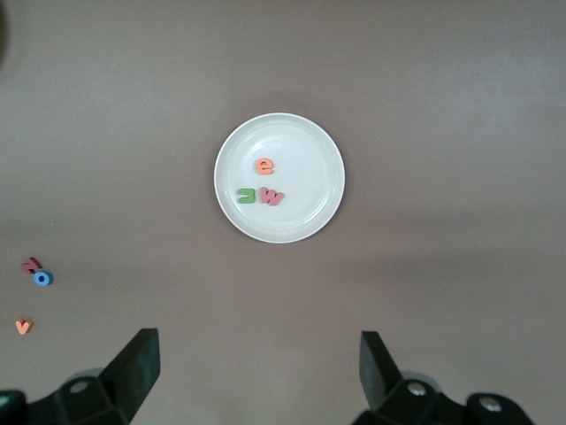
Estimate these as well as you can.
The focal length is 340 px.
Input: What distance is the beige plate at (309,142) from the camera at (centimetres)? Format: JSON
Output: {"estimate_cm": 52.4}
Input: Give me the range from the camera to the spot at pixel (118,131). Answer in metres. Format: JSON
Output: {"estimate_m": 0.532}
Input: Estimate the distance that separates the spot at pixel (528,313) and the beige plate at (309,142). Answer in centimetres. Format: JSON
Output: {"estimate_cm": 47.8}
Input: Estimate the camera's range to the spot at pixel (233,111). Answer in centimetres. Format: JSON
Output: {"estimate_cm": 52.5}
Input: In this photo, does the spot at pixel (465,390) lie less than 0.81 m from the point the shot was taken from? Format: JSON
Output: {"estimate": true}
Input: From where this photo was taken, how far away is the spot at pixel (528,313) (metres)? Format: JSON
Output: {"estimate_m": 0.585}
